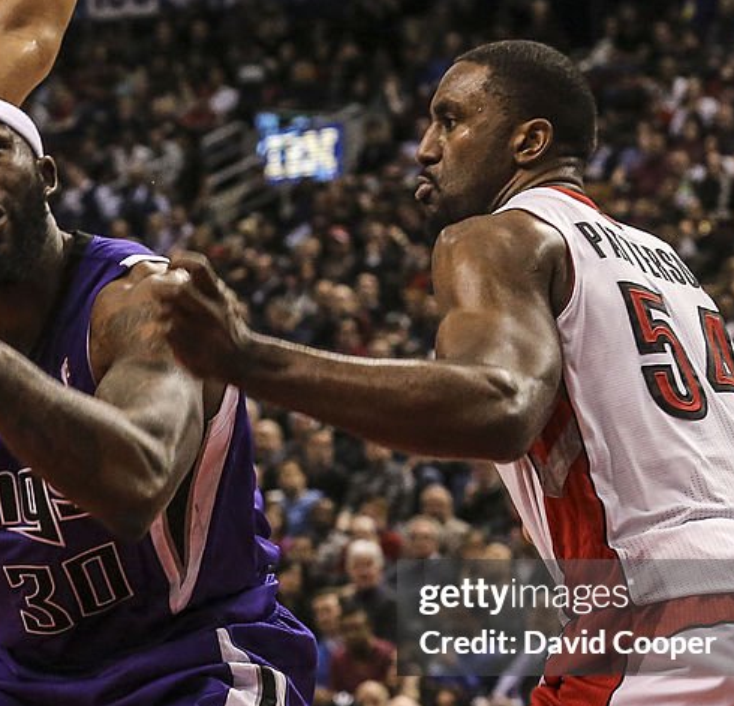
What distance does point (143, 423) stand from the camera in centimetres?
345

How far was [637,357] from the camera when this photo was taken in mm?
3716

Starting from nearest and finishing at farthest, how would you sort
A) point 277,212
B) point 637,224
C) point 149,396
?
1. point 149,396
2. point 637,224
3. point 277,212

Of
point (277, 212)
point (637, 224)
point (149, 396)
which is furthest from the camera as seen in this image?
point (277, 212)

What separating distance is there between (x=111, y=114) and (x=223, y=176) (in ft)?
7.13

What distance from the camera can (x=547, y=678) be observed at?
376 centimetres

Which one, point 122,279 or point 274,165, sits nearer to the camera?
point 122,279

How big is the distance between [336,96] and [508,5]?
6.65ft

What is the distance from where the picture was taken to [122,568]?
3918mm

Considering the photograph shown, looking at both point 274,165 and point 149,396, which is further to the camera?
point 274,165

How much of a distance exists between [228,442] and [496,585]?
651 mm

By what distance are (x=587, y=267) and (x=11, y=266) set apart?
3.38 feet

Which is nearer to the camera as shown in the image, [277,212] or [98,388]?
[98,388]

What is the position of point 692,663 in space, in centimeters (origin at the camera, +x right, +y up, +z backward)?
(53, -51, -359)

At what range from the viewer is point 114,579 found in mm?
3925

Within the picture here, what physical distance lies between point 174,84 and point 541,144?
20.1 metres

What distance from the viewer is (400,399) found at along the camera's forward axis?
331 cm

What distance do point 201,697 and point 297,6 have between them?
21226 mm

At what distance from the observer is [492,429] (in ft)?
11.0

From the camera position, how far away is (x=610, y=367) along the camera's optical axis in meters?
3.70

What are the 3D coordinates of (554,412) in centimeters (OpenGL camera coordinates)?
(32, -10, -376)

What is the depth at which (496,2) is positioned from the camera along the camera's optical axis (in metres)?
23.1

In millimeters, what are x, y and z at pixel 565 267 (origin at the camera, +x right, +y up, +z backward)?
(336, 145, -3721)
